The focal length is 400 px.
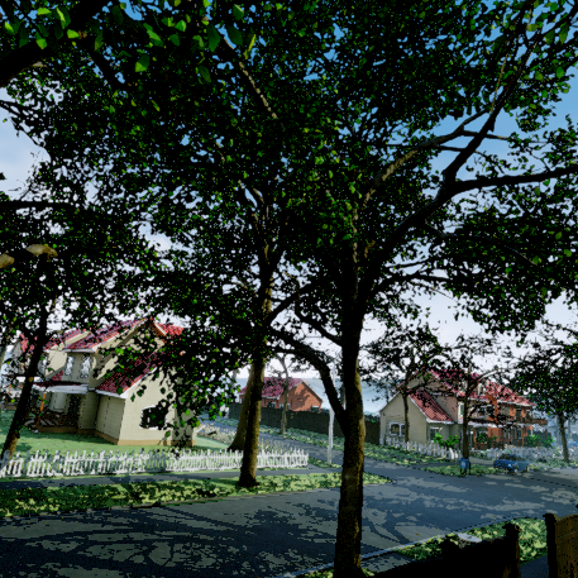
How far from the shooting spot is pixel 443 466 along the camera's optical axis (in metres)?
36.4

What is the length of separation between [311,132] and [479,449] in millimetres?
50614

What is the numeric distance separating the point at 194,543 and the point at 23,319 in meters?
8.44

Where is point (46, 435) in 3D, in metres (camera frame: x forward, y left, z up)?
(26.46, 16.83, -10.15)

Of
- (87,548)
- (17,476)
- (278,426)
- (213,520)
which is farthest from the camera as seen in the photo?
(278,426)

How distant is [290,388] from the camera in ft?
213

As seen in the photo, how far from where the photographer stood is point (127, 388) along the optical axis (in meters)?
26.7

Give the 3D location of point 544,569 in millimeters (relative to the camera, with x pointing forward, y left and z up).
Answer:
(13896, -8138, -9074)

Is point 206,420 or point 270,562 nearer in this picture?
point 270,562

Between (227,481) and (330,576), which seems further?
(227,481)

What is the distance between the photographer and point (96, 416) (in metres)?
29.9

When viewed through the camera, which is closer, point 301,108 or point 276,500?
point 301,108

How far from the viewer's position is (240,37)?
2605 millimetres

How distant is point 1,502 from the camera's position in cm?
1320

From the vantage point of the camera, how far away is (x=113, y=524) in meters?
12.9

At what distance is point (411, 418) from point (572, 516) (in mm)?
36817

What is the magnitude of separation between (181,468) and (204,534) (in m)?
8.77

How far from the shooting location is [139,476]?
19.1m

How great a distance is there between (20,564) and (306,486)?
49.9ft

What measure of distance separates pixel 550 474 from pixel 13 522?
43.8 m

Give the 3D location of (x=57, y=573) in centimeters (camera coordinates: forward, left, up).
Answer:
(927, 560, -686)

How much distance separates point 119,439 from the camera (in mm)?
26155

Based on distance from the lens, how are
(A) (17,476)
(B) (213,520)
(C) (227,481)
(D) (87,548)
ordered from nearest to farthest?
(D) (87,548) < (B) (213,520) < (A) (17,476) < (C) (227,481)
